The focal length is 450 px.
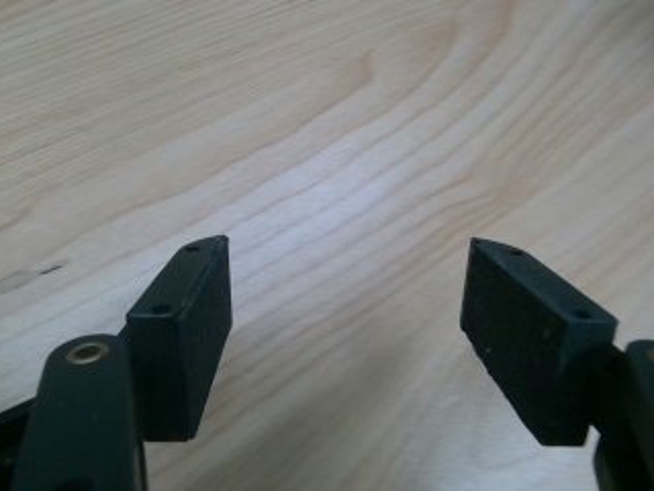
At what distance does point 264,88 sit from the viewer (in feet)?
0.525

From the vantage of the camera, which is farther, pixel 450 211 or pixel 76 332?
pixel 450 211

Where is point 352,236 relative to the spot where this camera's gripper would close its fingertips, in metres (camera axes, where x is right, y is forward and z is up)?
(0.004, 0.025, 0.010)

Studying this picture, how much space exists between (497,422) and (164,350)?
0.305 ft

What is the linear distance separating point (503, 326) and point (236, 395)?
66mm

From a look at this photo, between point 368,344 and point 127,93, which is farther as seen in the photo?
point 127,93

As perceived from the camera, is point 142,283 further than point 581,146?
No

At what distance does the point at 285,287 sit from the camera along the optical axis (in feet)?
0.416

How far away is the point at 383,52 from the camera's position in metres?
0.180

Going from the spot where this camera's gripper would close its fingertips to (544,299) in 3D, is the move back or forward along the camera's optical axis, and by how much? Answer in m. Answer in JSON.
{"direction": "back", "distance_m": 0.038}

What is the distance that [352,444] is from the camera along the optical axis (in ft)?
0.364

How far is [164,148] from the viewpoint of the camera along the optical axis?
0.141 metres

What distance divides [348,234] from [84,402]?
94 mm

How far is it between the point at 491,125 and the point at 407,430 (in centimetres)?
11.6

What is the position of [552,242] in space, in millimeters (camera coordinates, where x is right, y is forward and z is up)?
(75, 151, 1)

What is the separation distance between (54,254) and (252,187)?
60 millimetres

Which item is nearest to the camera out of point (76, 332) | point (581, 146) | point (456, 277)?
point (76, 332)

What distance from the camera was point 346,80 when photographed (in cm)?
16.9

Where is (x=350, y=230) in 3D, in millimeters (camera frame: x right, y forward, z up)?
(7, 139, 5)

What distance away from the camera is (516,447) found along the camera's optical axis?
11.8 cm

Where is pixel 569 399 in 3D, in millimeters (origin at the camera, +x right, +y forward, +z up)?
(39, 73, -25)

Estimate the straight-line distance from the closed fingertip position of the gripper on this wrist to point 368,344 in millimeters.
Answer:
23

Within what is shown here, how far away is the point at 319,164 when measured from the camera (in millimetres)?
149

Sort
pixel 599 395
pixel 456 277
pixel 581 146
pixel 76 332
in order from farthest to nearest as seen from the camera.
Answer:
pixel 581 146 > pixel 456 277 > pixel 76 332 > pixel 599 395

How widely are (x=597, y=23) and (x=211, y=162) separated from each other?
197 millimetres

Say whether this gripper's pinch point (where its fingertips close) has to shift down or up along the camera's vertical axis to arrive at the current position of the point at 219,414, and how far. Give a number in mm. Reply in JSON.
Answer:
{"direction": "down", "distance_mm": 34}

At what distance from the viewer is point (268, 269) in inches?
5.06
